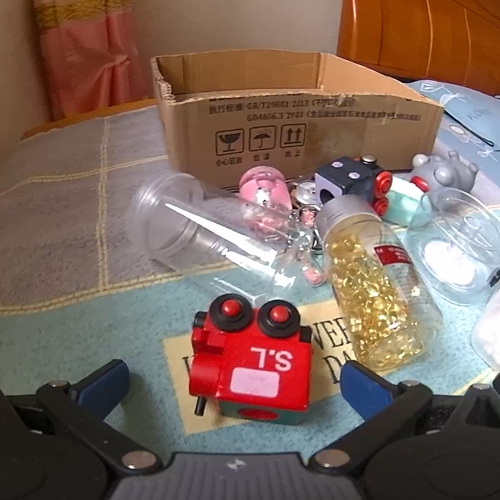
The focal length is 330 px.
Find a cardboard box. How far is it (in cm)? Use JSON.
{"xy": [235, 111], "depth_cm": 19.5}
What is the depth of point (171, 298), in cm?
18.1
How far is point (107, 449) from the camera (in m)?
0.062
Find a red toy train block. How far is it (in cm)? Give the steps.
Location: (252, 358)
Edges: (193, 352), (310, 364)
Apparent span = √((310 - 193)² + (364 - 352)²) = 118 px
True span ≈ 4.8 cm
Distance = focal length · true span / apparent span = 330 · 4.8 / 118 = 13.4 cm
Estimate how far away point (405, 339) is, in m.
0.136
